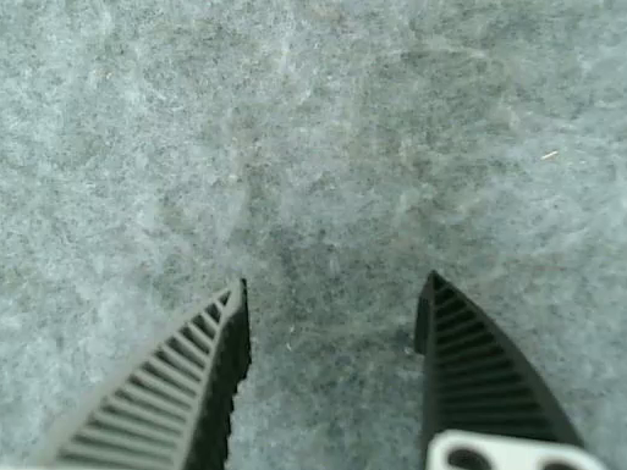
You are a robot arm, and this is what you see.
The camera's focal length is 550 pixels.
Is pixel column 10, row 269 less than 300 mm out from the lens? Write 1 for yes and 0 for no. 1
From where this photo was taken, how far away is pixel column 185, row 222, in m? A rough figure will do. 0.15 m.
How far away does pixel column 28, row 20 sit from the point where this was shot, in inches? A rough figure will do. 7 in.
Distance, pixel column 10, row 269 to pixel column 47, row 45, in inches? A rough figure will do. 3 in.
